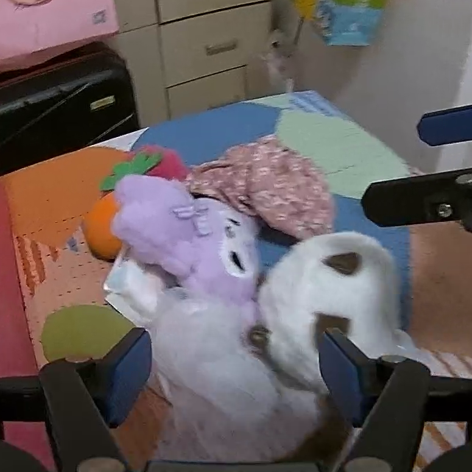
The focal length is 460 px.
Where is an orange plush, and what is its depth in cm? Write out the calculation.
Location: (98, 236)
Edge pixels: (99, 199), (103, 259)
Size in the image = √((103 − 99)² + (259 − 199)²) = 60 px
Actual size ≈ 4.0 cm
Distance from the camera = focal length × actual size / size in the image = 460 × 4.0 / 60 = 30.7 cm
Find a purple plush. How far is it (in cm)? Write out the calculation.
Location: (197, 239)
Edge pixels: (117, 202), (257, 273)
Size in the image = √((257 − 117)² + (273 − 202)²) = 157 px
Actual size ≈ 9.0 cm
Distance from the camera = focal length × actual size / size in the image = 460 × 9.0 / 157 = 26.4 cm
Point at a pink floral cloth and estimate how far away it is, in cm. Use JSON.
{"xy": [268, 181], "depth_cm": 29.0}
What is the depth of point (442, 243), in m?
0.316
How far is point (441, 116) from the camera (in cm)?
22.4
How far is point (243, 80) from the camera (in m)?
1.294
